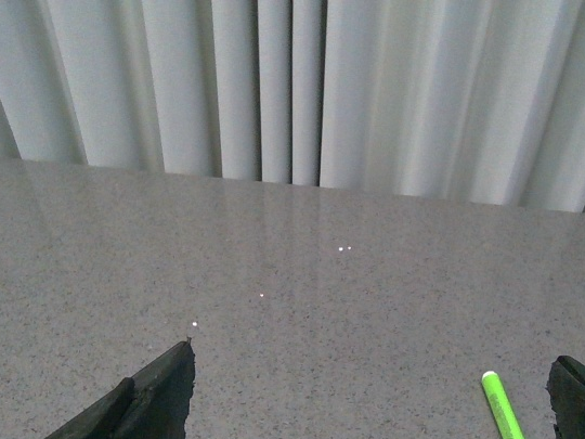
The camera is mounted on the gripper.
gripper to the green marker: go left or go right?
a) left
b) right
b
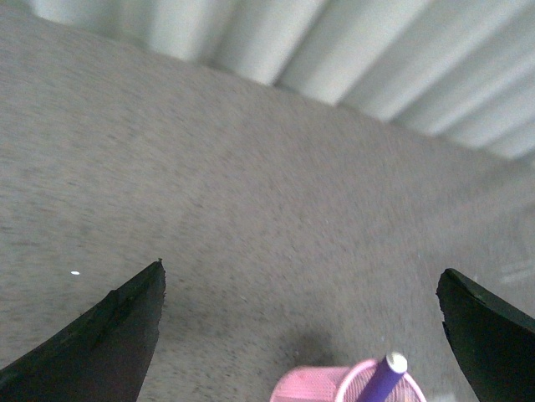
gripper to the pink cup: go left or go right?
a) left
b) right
b
